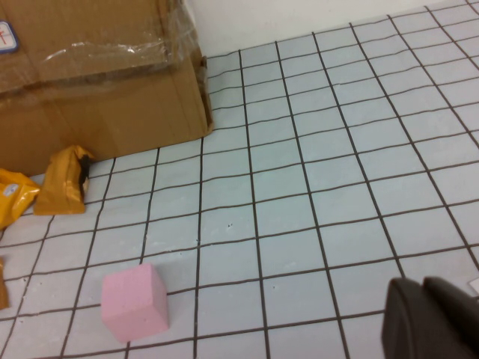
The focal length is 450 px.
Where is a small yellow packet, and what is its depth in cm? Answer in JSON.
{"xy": [65, 182], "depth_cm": 43.2}
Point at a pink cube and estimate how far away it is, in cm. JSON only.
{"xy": [133, 293], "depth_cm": 32.6}
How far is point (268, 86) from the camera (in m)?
0.566
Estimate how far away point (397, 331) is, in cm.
10.7
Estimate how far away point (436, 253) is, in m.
0.354
